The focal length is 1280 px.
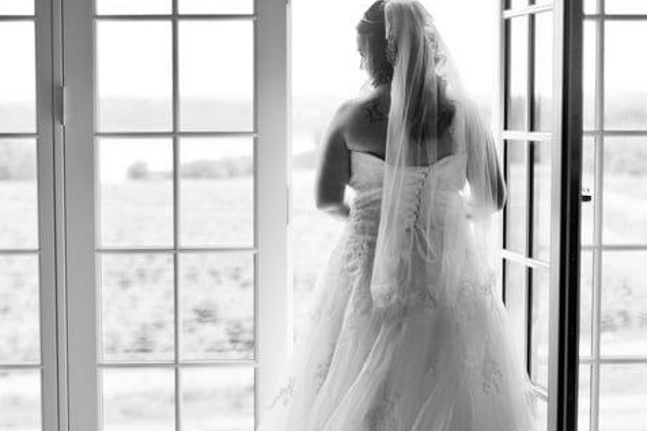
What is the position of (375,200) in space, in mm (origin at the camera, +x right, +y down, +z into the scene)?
(151, -43, 3731)

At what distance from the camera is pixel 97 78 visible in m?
4.29

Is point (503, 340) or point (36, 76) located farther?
point (36, 76)

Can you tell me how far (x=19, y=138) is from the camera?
428cm

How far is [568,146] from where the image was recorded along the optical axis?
11.3 feet

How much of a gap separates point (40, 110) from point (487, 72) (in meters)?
5.80

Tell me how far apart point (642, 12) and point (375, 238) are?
4.52 feet

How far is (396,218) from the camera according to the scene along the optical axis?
3604 mm

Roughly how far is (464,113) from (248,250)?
1.04m

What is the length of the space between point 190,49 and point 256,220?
0.62 meters

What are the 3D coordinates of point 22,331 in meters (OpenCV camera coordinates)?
(-1.05, 0.40, 4.42)

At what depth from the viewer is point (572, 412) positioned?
3.52 m

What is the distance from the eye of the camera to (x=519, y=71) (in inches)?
156

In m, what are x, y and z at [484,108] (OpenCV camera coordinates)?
(1.18, -0.78, 9.47)

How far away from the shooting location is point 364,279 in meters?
3.68

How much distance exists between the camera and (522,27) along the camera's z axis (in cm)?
393

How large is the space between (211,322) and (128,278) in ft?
1.07

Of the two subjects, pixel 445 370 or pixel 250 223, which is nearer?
pixel 445 370

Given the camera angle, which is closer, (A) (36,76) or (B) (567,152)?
(B) (567,152)

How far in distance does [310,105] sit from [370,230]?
7176 millimetres

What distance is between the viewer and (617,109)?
444 cm
